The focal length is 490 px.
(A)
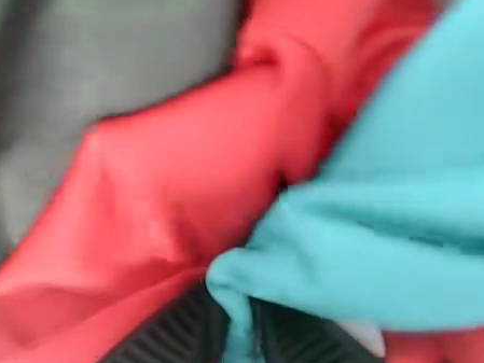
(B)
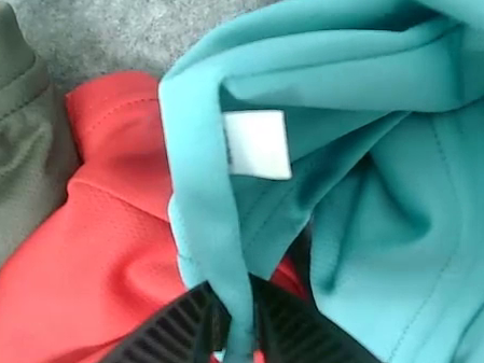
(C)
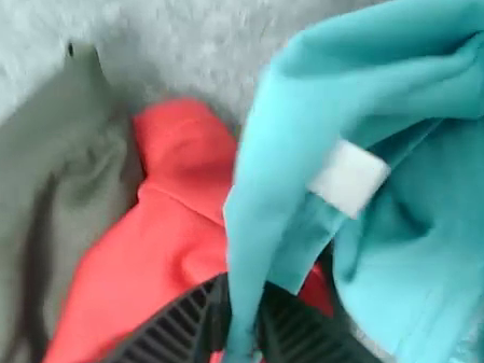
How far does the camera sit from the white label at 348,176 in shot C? Roughly 98 millimeters.
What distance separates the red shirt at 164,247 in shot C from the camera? 171 millimeters, roughly.
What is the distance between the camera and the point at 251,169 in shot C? Maybe 101 millimeters.
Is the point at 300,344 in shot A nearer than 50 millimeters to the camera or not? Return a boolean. False
